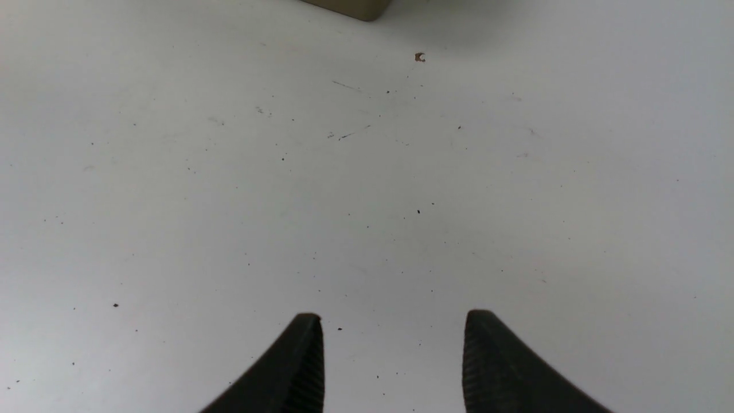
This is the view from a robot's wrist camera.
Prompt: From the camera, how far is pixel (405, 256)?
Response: 31 cm

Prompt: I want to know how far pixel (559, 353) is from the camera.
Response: 28 cm

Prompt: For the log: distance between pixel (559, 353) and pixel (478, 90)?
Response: 20 cm

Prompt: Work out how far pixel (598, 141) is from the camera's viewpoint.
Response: 36 cm

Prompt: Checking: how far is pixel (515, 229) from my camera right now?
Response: 32 cm

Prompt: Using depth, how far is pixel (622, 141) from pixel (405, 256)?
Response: 18 cm

